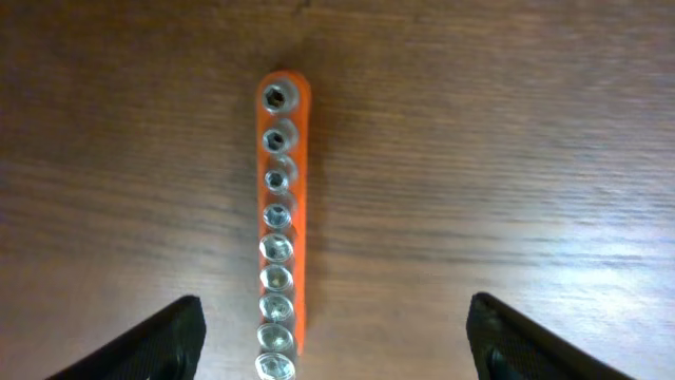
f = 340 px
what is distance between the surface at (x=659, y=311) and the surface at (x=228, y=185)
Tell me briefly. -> Roughly 18.5 cm.
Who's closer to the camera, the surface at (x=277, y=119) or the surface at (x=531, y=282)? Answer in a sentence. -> The surface at (x=277, y=119) sits closer.
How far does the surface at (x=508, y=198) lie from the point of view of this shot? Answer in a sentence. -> I'd say 12.8 cm.
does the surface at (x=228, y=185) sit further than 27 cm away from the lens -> No
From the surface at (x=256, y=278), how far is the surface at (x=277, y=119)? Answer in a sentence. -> It comes to 7.7 cm.
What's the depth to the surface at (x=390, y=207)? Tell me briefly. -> Looks like 13.2 cm.
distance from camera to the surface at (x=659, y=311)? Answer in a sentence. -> It's about 14.2 cm away.
